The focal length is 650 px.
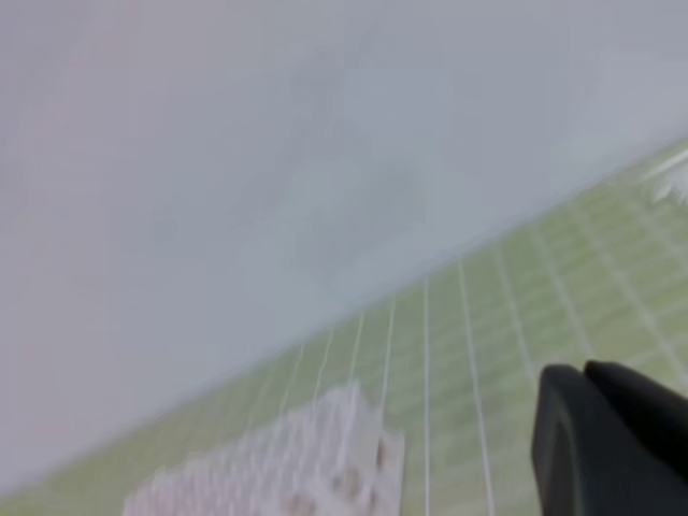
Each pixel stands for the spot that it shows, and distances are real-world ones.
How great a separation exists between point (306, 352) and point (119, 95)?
15.02 inches

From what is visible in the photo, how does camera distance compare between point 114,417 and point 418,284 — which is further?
point 114,417

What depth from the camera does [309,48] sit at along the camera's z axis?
2.365 ft

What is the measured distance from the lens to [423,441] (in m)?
0.515

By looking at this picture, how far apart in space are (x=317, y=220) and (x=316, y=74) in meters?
0.175

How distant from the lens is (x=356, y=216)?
80.3 cm

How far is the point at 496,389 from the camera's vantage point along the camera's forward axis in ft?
1.688

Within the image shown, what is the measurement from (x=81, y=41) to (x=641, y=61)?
0.609m

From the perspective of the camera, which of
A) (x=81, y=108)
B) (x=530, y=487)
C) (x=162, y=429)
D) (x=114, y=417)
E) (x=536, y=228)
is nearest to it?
(x=530, y=487)

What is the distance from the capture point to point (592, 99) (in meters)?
0.713

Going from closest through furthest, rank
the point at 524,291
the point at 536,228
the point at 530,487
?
the point at 530,487
the point at 524,291
the point at 536,228

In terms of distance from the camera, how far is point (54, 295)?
914 millimetres

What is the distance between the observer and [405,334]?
0.699 metres

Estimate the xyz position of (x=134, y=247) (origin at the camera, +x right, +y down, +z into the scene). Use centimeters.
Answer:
(-26.1, -3.7, 86.5)

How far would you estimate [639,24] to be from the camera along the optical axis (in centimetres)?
67.7

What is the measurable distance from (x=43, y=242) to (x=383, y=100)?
48.8 centimetres

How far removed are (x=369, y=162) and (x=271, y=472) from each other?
1.341 ft

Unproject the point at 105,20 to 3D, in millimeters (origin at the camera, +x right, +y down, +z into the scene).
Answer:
(-250, -281, 727)

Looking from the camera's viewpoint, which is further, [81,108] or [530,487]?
[81,108]

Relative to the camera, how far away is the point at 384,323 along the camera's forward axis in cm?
76.0

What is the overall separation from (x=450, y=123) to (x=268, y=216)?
9.78 inches

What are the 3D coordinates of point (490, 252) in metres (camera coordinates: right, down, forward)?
(0.182, -0.028, 0.752)

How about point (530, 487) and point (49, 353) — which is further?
point (49, 353)
